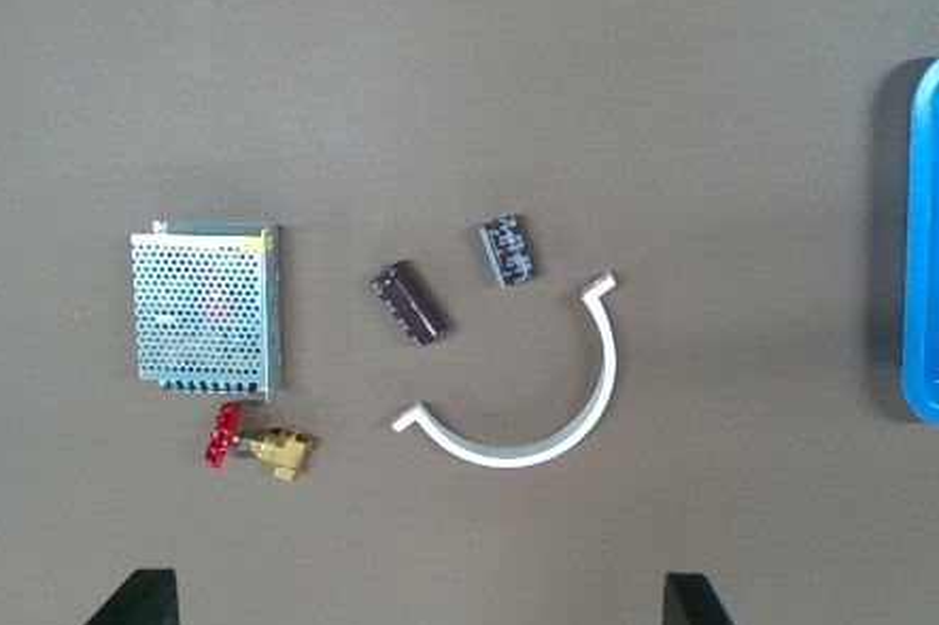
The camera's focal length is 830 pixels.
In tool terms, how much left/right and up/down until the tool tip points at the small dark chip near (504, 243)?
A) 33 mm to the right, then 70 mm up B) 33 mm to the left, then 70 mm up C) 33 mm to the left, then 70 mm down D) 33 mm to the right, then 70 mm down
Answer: A) 33 mm to the right, then 70 mm up
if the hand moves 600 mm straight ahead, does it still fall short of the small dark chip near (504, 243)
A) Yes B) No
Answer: B) No
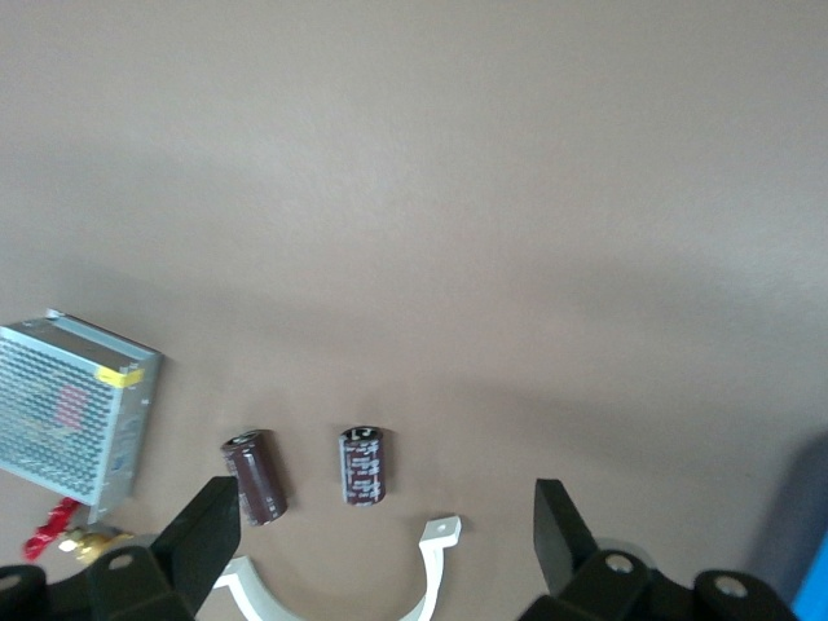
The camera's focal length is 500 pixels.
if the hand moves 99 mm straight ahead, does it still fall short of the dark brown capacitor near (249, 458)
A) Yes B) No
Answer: A) Yes
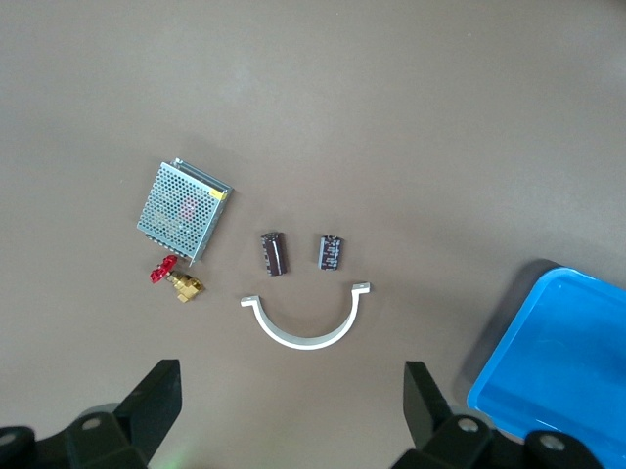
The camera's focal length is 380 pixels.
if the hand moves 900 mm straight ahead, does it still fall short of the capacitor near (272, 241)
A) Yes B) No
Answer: B) No
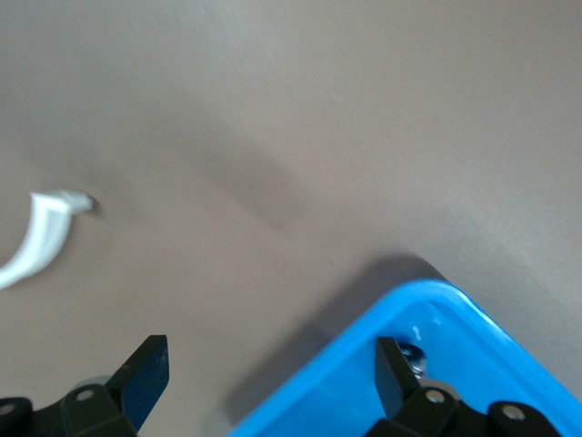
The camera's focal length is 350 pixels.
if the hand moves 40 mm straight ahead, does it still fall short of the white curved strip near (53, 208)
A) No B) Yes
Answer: B) Yes
